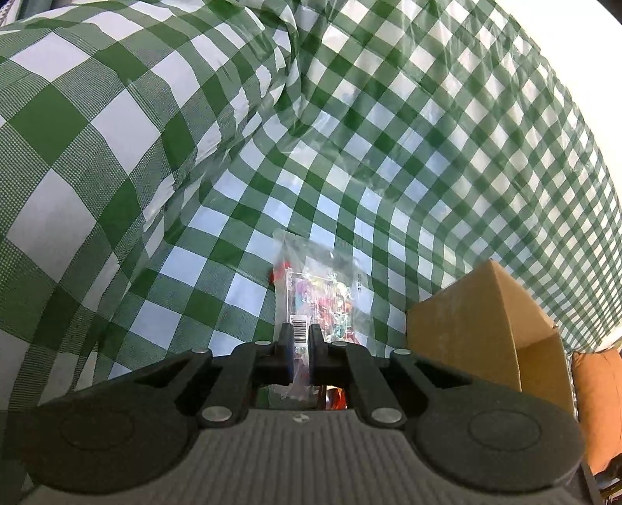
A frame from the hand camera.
depth at the spot at pixel (539,319) (millimeters) = 334
the spot at pixel (343,238) distance to camera (millimeters) = 372
the spot at pixel (469,208) or the spot at pixel (238,205) in front = spot at pixel (238,205)
nearest to cam (the spot at pixel (115,153)|the spot at pixel (370,91)) = spot at pixel (115,153)
the spot at pixel (455,334) depth (millimeters) = 272
d(the spot at pixel (469,208), the spot at pixel (115,153)) (millimeters) = 518
